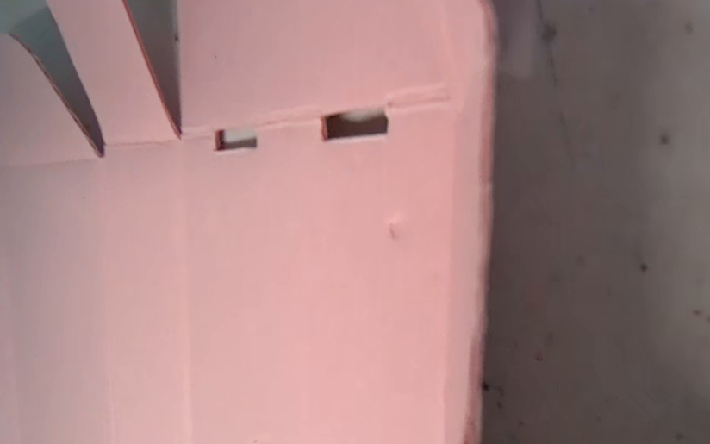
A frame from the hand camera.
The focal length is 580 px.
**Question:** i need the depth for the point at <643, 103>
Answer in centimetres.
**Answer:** 9cm

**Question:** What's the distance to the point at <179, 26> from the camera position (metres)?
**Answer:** 0.17m

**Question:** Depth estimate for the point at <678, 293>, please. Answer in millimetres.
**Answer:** 82mm

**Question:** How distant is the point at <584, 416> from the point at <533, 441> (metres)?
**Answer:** 0.01m

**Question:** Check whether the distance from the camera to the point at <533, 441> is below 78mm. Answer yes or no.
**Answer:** no

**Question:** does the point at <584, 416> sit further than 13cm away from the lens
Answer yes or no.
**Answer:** no

